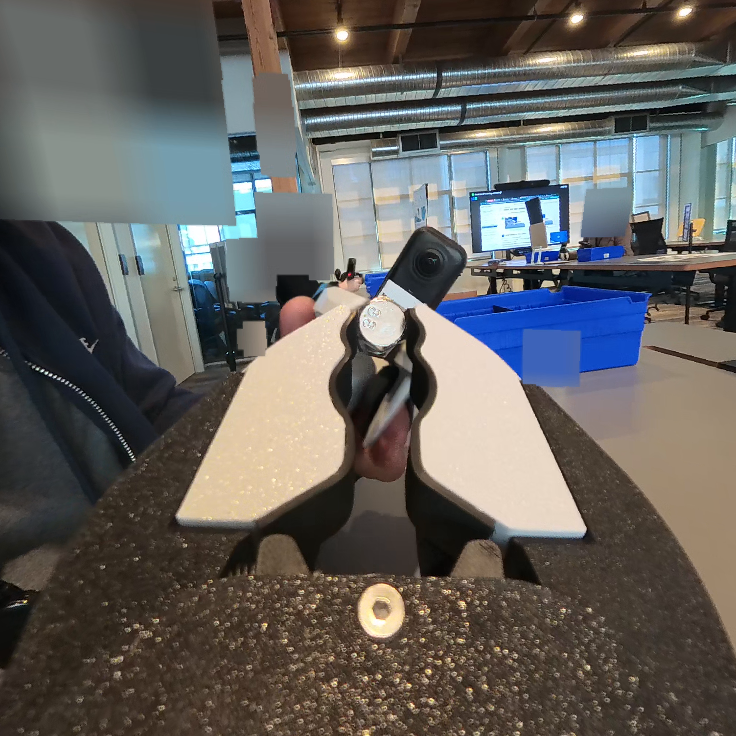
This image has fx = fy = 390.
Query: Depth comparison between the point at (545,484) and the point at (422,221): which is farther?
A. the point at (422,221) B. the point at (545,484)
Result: A
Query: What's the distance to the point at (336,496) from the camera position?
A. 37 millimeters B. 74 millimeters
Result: B
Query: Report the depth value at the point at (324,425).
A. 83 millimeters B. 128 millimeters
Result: A
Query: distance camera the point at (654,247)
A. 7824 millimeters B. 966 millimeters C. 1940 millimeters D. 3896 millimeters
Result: D
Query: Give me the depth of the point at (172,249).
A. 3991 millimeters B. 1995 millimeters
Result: A
